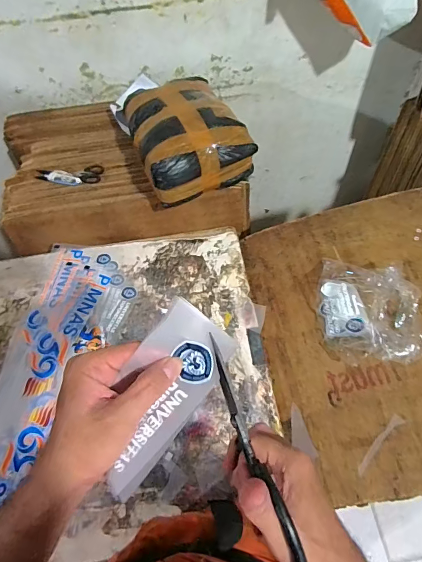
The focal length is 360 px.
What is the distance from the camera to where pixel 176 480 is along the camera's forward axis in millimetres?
629

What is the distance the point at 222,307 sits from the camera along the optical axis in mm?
773

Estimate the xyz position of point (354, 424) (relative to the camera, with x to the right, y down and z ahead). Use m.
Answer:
(0.249, 0.250, 0.636)

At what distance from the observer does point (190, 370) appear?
295 millimetres

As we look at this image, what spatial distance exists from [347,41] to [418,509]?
1.481m

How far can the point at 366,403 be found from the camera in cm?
64.7

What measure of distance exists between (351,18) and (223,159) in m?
0.459

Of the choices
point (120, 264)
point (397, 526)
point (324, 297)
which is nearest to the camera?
point (324, 297)

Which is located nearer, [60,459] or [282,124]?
[60,459]

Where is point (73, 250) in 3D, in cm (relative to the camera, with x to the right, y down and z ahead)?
(-32.7, -7.4, 87.4)

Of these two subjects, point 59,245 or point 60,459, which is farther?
point 59,245

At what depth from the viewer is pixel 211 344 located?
29.4 centimetres

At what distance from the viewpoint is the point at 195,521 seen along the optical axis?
421 millimetres

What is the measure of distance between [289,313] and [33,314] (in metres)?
0.547

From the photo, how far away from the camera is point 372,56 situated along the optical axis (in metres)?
1.081

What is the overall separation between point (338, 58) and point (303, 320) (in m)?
0.848

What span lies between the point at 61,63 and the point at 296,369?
40.25 inches

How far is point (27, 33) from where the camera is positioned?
3.074 ft

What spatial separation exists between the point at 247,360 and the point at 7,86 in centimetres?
102.9

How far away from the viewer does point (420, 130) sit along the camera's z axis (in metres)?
1.010

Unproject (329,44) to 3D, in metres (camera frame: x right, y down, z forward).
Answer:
(0.346, -0.692, 1.038)

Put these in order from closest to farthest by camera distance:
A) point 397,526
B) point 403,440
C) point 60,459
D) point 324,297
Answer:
point 60,459, point 403,440, point 324,297, point 397,526

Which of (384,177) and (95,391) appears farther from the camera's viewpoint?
(384,177)
